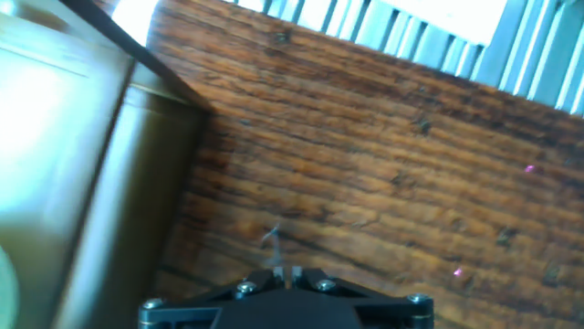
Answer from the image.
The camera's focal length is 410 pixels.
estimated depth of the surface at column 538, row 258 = 53.6 cm.
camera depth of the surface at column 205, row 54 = 53.5 cm.
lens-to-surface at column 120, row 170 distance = 49.8 cm.
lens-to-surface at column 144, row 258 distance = 51.3 cm.
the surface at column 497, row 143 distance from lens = 53.9 cm.
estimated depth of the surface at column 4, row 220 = 26.2 cm.
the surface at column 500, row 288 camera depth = 53.4 cm.
